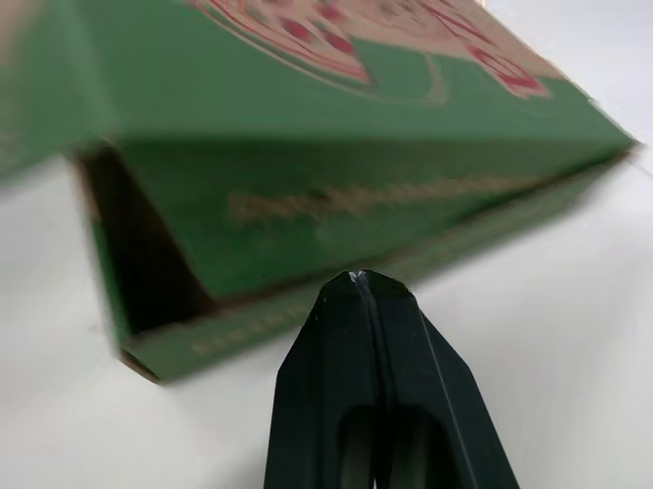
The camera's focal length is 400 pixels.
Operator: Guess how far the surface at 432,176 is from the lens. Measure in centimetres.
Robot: The depth is 10.3 centimetres.
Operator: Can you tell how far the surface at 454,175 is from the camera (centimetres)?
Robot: 10.9 centimetres or so.
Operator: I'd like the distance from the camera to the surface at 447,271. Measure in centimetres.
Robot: Its depth is about 16.8 centimetres.
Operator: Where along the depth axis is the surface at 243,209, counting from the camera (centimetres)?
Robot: The surface at 243,209 sits about 7.6 centimetres away.
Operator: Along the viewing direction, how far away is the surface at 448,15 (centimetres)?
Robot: Depth: 18.5 centimetres.
